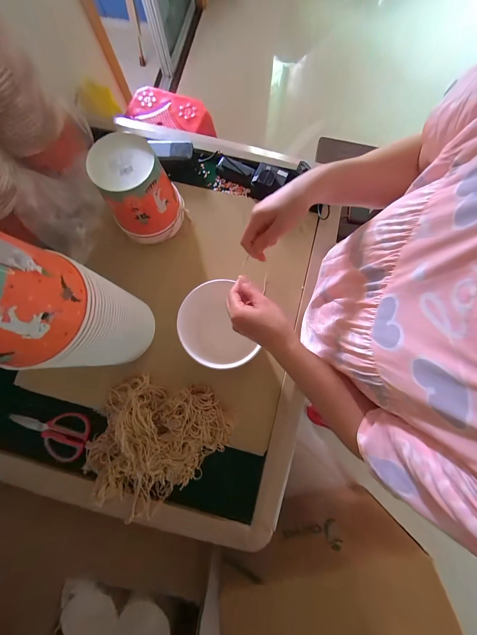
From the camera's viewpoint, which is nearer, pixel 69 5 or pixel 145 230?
pixel 145 230

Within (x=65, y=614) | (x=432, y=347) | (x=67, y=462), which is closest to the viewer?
(x=432, y=347)

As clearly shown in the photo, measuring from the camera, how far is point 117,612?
0.792m

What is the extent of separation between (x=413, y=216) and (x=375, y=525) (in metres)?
1.299

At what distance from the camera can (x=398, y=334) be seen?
0.247 metres

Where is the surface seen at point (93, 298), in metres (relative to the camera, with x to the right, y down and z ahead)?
(-0.206, -0.027, 0.347)

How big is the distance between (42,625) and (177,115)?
67.04 inches

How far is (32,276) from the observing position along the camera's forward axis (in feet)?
0.842

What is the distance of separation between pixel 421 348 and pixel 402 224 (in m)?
0.135

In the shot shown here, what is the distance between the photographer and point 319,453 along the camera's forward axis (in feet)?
4.204

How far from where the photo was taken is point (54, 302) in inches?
11.04

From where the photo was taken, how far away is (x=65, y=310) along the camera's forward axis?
296 millimetres

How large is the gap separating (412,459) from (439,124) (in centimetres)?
35.3

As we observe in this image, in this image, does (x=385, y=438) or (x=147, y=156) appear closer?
(x=385, y=438)

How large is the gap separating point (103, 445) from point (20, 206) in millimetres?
523

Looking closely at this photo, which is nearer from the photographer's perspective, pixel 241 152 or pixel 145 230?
pixel 145 230

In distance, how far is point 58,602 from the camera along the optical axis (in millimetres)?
773

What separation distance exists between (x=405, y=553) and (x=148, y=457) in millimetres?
1035

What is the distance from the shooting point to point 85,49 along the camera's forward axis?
1128 millimetres

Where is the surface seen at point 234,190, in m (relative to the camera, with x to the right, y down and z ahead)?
(-0.012, -0.340, 0.652)

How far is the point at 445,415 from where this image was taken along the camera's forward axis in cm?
20.0

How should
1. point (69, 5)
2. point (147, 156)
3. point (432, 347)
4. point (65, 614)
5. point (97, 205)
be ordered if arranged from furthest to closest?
point (69, 5) > point (65, 614) > point (97, 205) > point (147, 156) > point (432, 347)

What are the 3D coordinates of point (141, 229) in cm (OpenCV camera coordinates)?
(-22.4, -20.3, 56.1)
